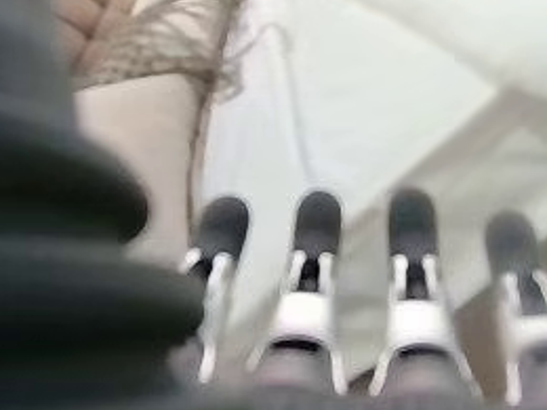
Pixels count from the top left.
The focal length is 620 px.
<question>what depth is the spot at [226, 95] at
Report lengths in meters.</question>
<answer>1.193 m.</answer>
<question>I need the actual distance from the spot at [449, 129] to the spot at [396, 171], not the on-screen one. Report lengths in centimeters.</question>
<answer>7.3 cm.</answer>
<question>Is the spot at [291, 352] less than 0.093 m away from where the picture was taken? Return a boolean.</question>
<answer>False</answer>
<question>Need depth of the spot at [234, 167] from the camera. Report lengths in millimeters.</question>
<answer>994 mm.</answer>
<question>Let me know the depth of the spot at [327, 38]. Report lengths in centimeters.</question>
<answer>92.9 cm.</answer>
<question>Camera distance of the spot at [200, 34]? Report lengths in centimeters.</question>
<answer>132.7 cm.</answer>
